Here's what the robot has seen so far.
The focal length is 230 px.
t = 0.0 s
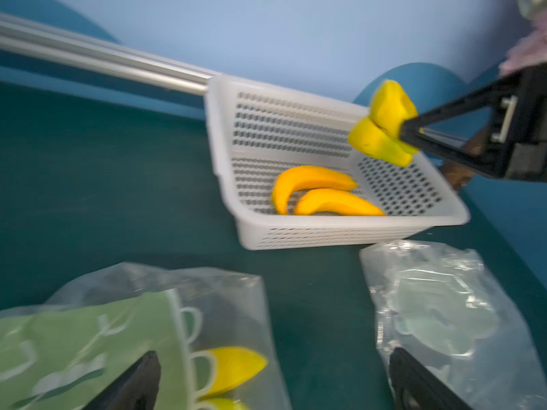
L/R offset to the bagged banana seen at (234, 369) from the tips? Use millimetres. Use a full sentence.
Lining my fingers up with the bagged banana seen at (234, 369) takes a sideways move of 33 mm left.
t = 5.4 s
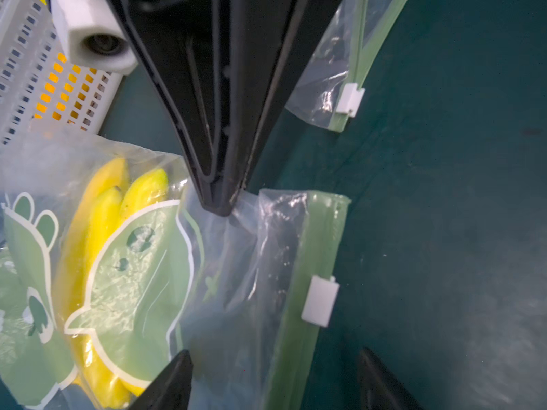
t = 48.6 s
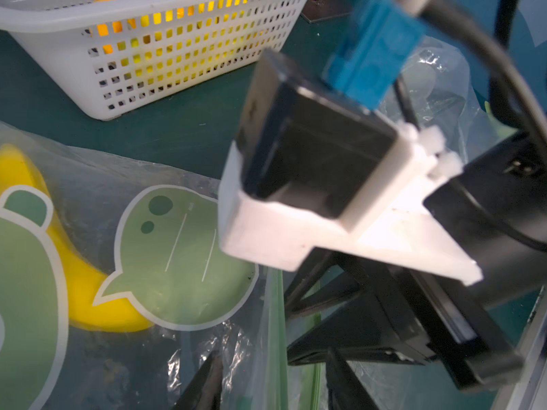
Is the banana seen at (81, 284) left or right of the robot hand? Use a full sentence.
From the hand's current position, the banana seen at (81, 284) is to the left.
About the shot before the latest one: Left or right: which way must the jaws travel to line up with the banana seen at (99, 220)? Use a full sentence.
To center on the banana seen at (99, 220), the arm must translate left.
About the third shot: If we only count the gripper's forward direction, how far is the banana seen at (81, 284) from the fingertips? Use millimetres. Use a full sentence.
The along-axis distance from the fingertips to the banana seen at (81, 284) works out to 45 mm.
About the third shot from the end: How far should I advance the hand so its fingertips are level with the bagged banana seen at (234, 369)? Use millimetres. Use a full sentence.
The forward distance from the fingertips along the approach axis to the bagged banana seen at (234, 369) is 50 mm.
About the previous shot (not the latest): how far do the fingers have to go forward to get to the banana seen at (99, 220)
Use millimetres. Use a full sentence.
Moving straight along its axis, the tool tip reaches the level of the banana seen at (99, 220) after 81 mm.
